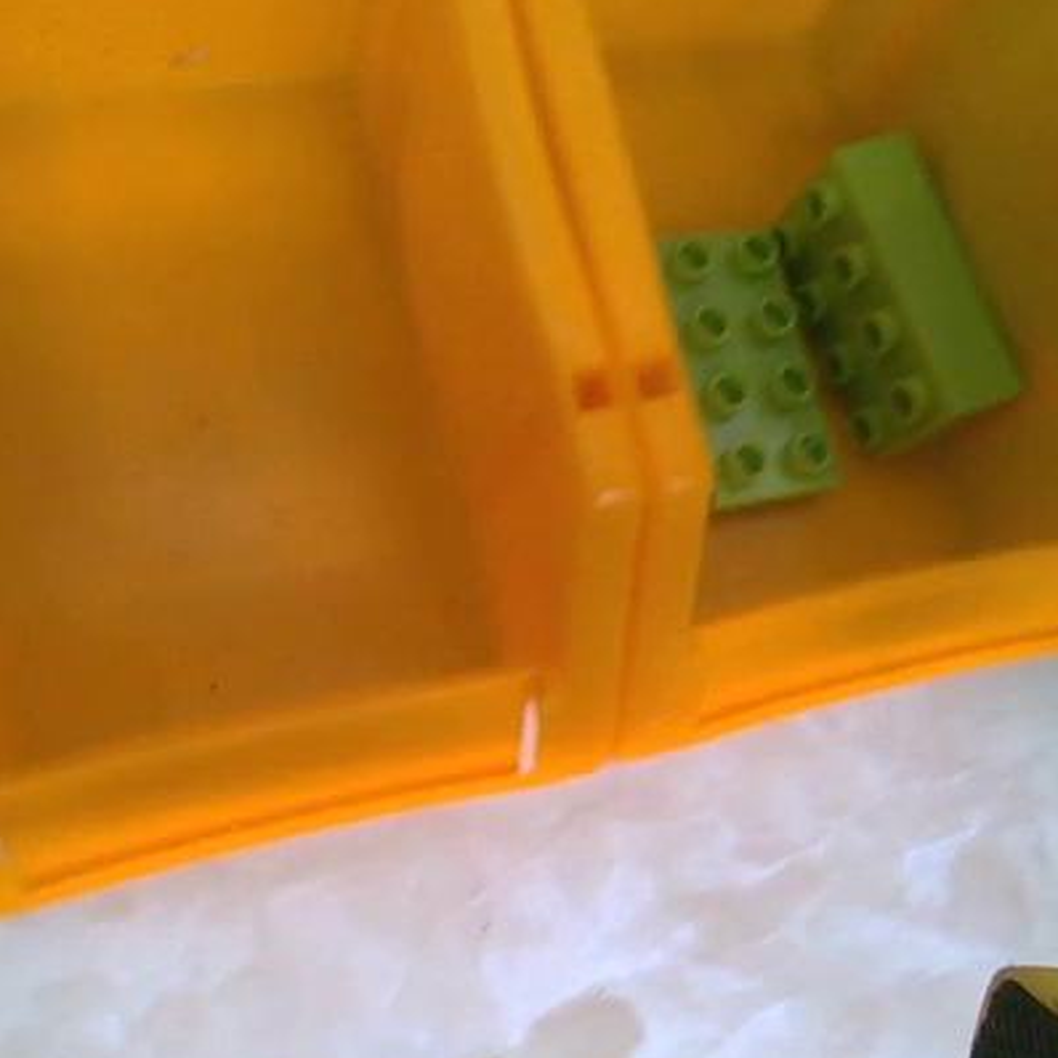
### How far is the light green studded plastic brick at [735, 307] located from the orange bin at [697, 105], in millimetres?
60 millimetres

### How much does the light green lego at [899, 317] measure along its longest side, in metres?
0.063 metres

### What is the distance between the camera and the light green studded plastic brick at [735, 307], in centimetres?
23.6 centimetres

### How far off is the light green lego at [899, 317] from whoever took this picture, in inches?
8.8 inches

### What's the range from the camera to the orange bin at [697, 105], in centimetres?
25.6 centimetres

